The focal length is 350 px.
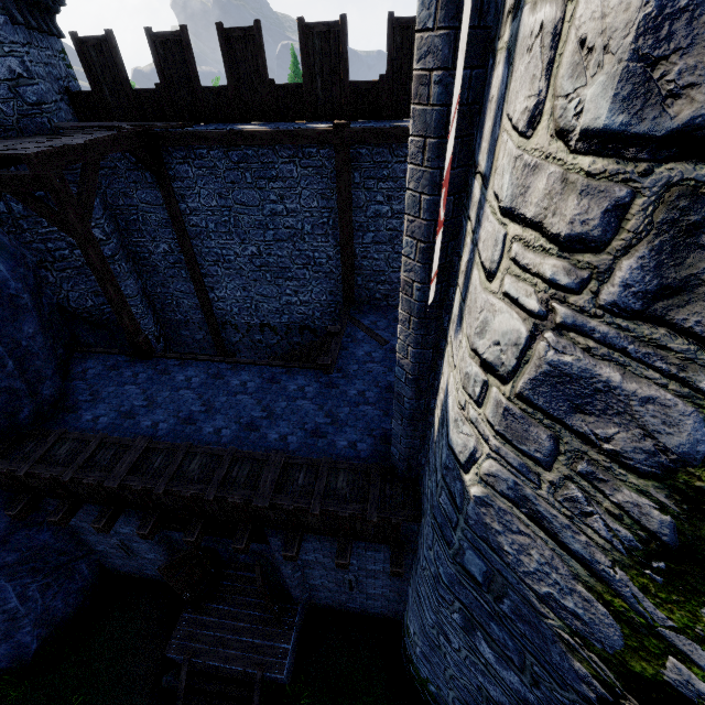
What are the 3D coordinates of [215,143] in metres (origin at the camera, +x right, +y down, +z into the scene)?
(-3.56, -5.41, 9.14)

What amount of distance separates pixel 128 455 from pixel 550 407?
26.0 ft

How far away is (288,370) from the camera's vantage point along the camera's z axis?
30.3ft

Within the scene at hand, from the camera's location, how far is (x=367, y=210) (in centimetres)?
977

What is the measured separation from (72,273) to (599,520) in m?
13.1

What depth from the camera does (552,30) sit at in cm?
158

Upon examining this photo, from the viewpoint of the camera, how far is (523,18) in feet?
6.39

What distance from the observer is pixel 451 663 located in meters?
5.70

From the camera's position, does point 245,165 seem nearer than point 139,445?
No

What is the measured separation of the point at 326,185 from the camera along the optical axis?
31.2ft

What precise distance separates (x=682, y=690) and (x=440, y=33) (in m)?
4.89

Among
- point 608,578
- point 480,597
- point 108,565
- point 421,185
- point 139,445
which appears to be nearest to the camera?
point 608,578

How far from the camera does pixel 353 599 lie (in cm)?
921

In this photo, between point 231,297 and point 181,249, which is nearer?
point 181,249

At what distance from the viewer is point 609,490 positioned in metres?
2.08

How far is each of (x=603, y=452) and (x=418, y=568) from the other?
5.16 metres

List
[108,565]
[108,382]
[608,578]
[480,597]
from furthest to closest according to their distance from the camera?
[108,565] → [108,382] → [480,597] → [608,578]

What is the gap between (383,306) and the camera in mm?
11500

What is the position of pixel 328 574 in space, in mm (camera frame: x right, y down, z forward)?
(-558, 5234, 8312)

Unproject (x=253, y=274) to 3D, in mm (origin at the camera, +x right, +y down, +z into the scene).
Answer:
(-3240, -2553, 11586)

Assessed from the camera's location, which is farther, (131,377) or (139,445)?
(131,377)

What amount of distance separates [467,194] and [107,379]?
9717 mm

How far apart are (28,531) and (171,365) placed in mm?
4892
